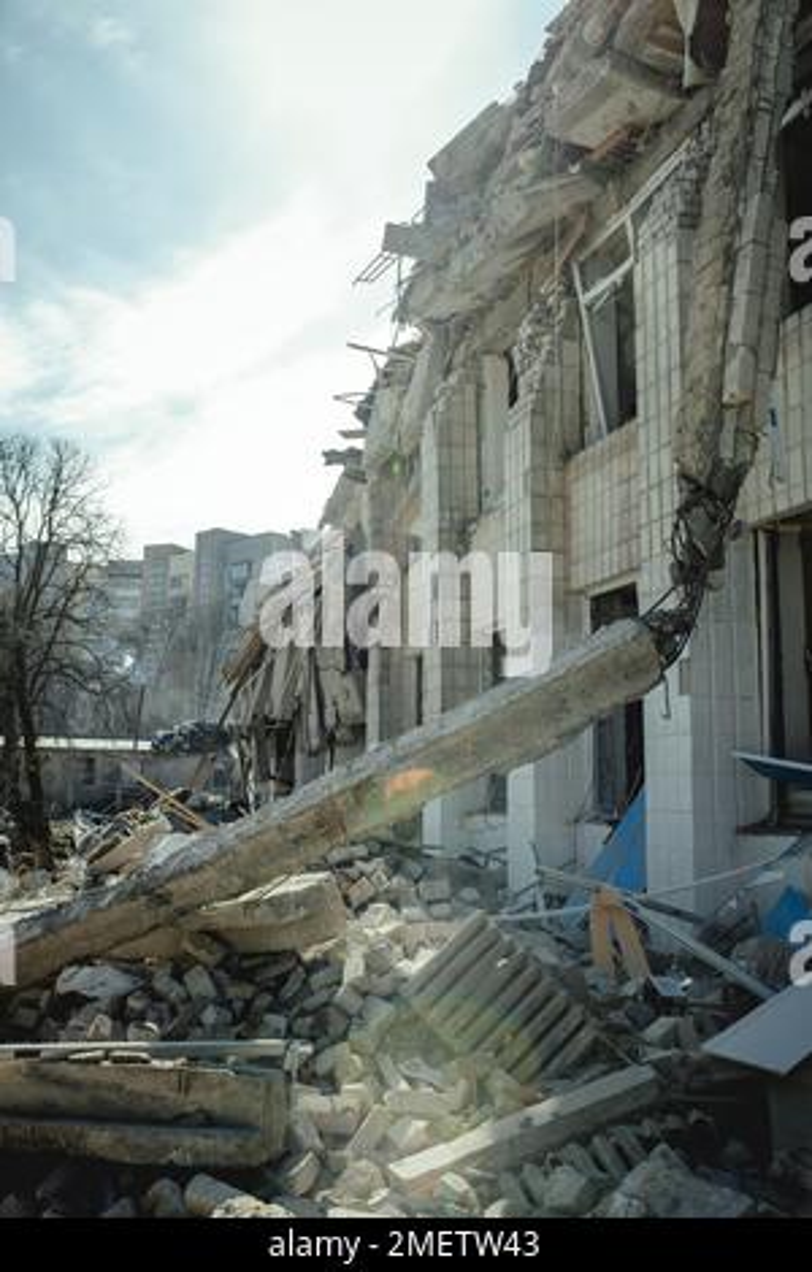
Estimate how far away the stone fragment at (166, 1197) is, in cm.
409.0
